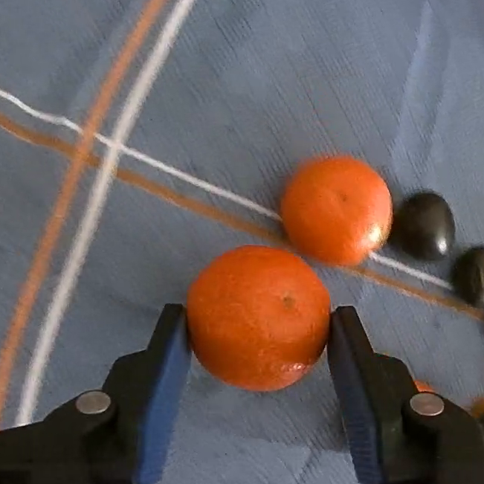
[request] Consider two statements: the small dark fruit near x=425, y=228 is to the right of the orange near x=256, y=305, and the small dark fruit near x=425, y=228 is to the left of the orange near x=256, y=305. Which statement fails, the first claim or the second claim?
[reply] the second claim
[request] If the photo is flipped horizontally, on which side of the small dark fruit near x=425, y=228 would the orange near x=256, y=305 appear: left or right?
[reply] right
